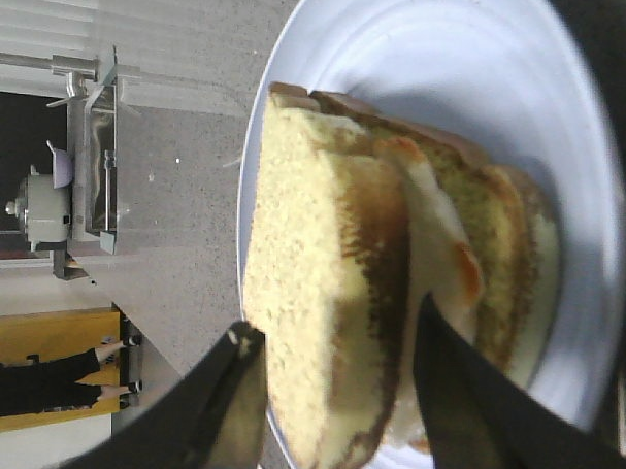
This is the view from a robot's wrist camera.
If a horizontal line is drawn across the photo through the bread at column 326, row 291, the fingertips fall below it.
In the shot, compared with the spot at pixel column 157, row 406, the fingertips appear higher.
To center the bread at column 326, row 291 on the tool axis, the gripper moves 0.003 meters left and 0.010 meters up.
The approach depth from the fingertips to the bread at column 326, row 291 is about 0.012 meters.
